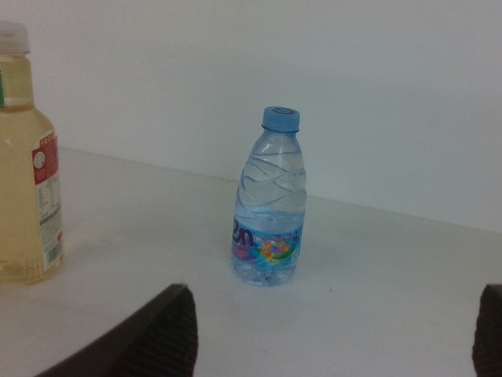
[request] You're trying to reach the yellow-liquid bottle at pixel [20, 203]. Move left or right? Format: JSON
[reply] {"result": "left"}
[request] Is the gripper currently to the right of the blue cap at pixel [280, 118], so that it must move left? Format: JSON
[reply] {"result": true}
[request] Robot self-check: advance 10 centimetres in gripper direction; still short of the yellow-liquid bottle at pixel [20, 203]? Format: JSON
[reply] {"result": true}
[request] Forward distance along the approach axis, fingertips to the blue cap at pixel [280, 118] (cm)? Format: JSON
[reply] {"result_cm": 30}
